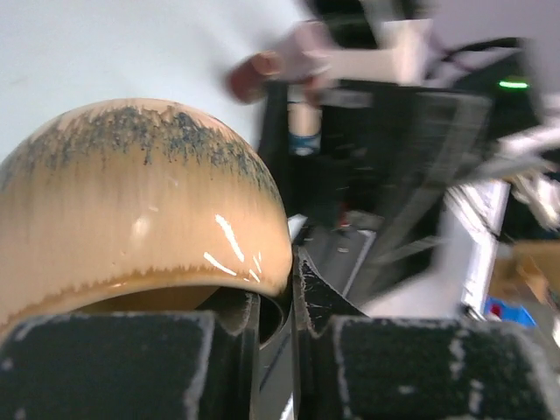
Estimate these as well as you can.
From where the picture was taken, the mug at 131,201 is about 3.3 inches away.
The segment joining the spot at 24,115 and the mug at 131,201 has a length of 17.3 inches.
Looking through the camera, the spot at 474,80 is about 8.7 inches away.
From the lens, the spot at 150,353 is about 1.3 inches away.
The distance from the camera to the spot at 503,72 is 8.2 inches.
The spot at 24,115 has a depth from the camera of 16.1 inches.
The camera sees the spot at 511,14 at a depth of 24.5 inches.
